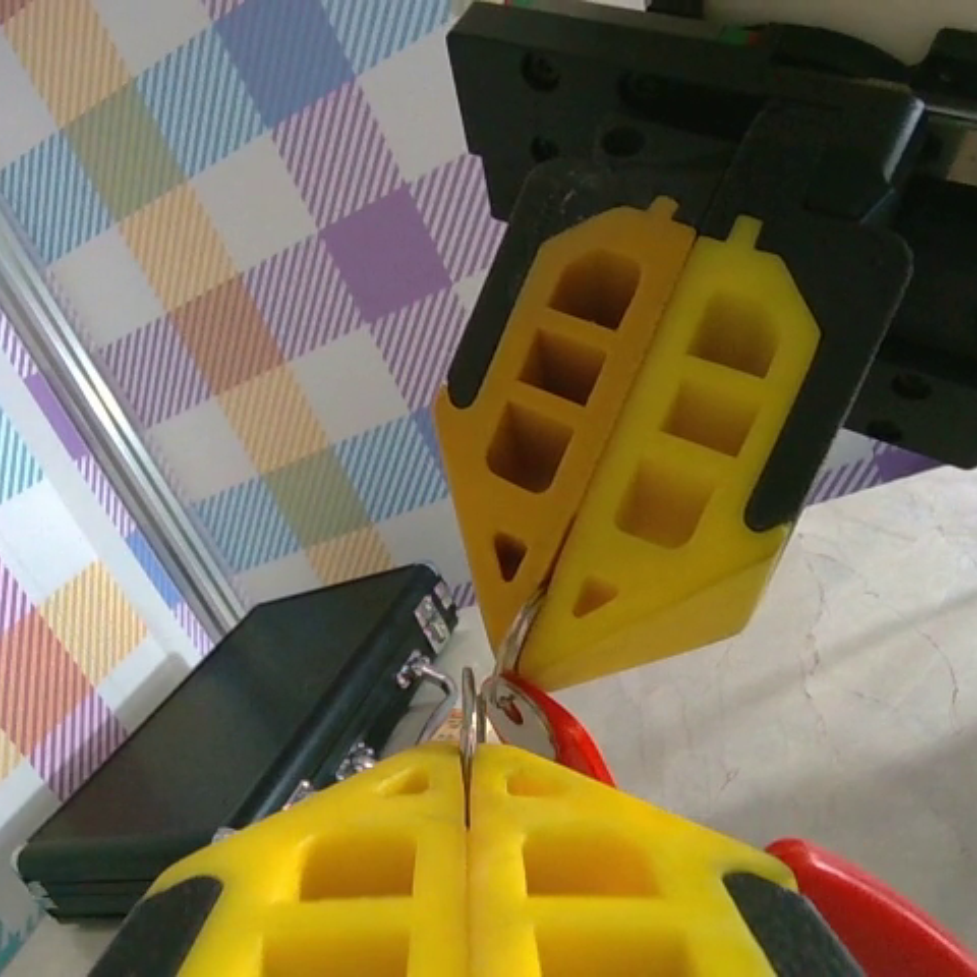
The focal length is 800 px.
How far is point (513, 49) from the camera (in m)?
0.12
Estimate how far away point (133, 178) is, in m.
0.70
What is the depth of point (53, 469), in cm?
74.2
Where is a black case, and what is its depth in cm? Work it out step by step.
Location: (294, 697)
Edges: (19, 871), (448, 596)
Size in the image = √((448 − 19)² + (871 − 596)²) = 510 px
Actual size ≈ 34.2 cm
Depth = focal length × actual size / size in the image = 800 × 34.2 / 510 = 53.6 cm
